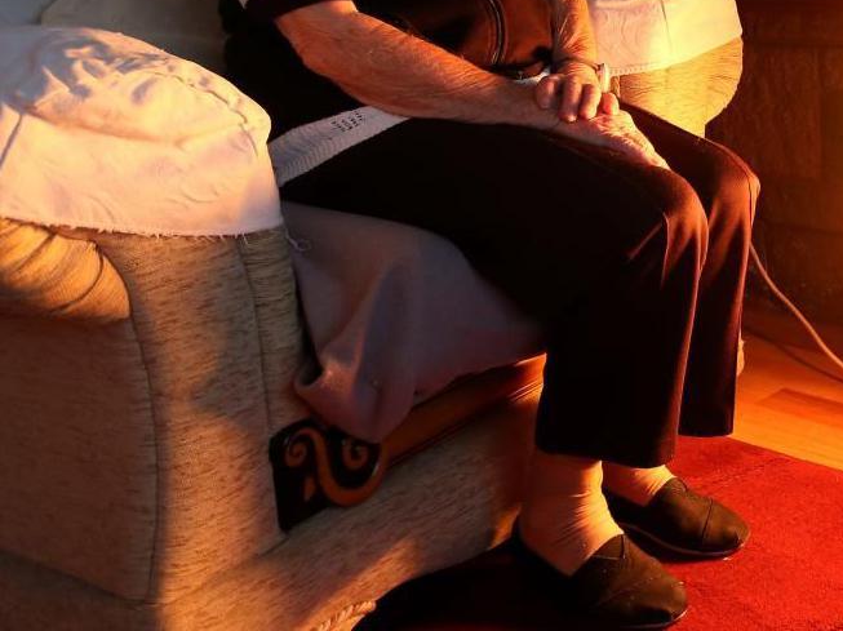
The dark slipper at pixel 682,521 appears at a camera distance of 9 feet.
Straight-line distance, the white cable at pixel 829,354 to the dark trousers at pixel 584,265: 3 feet.
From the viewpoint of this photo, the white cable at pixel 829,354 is 11 feet away.
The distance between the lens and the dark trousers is 8 feet.
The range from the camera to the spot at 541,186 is 8 feet.
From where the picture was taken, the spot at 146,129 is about 7 feet away.
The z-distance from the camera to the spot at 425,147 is 8 feet.
